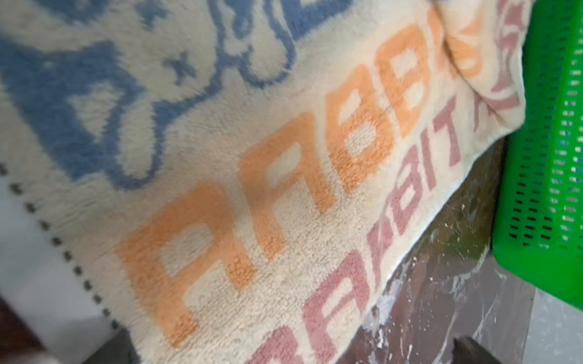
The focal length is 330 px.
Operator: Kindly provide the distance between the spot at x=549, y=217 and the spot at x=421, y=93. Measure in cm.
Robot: 19 cm.
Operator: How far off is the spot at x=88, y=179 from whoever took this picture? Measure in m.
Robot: 0.08 m.
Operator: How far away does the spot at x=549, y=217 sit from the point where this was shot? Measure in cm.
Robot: 27 cm.
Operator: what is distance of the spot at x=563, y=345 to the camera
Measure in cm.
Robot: 55 cm.
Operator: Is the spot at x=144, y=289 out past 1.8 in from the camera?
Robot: Yes.
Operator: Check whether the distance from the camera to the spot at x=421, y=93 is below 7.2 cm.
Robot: No.
